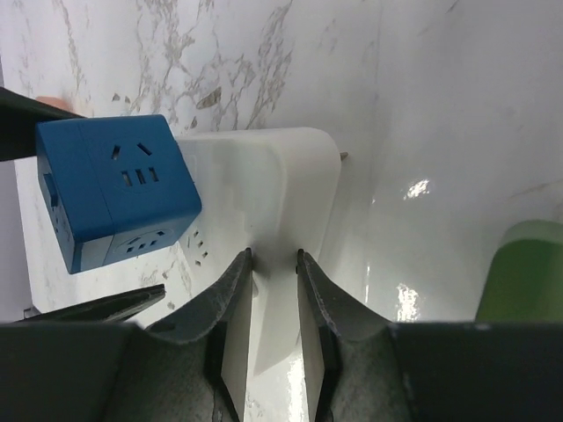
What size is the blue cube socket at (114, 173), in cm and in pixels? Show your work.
Physical span: about 7.0 cm
Endpoints: (97, 118), (139, 254)
Span in pixels = sqrt((139 - 97)^2 + (254 - 118)^2) = 142 px
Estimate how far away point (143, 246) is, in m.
0.18
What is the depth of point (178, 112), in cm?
24.1
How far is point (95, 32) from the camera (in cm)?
30.2
